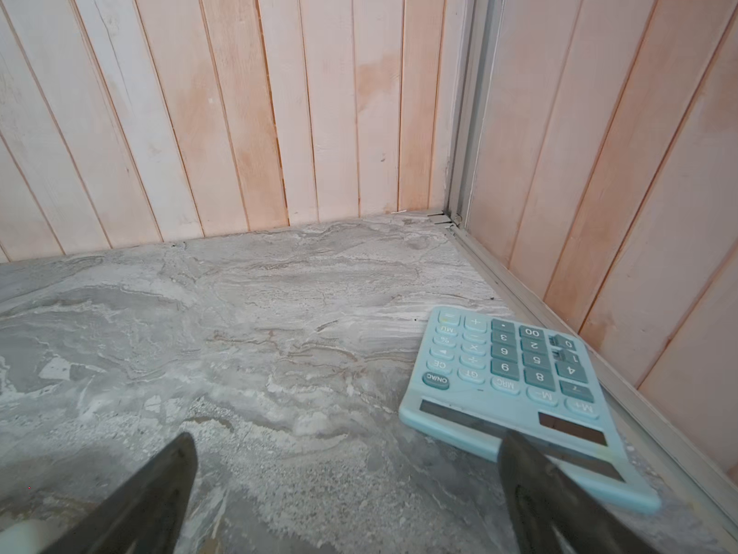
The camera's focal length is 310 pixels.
* **depth to point [221, 237]:** 0.46 meters.
* **point [634, 389]-point [0, 30] closer to camera:** Point [634, 389].
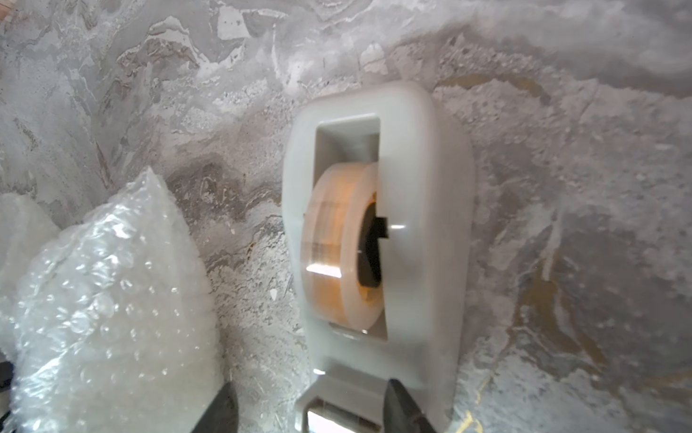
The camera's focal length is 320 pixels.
* **depth to point [472, 291]:** 0.13 meters.
* **point [162, 287]-point [673, 154] closer to camera:** Point [673, 154].
